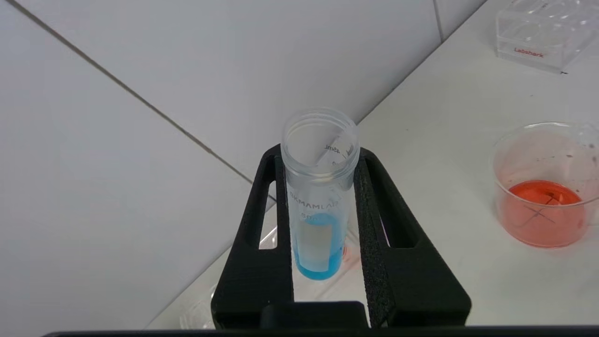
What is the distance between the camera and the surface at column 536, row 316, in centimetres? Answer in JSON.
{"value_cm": 27.9}

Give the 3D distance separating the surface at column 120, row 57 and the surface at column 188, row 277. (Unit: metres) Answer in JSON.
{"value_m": 0.368}

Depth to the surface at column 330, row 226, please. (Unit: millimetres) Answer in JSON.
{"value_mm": 133}

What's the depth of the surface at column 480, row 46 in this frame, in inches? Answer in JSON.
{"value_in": 18.4}

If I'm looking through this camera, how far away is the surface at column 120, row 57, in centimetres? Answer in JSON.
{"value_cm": 30.3}

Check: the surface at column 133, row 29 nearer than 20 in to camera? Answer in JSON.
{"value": true}

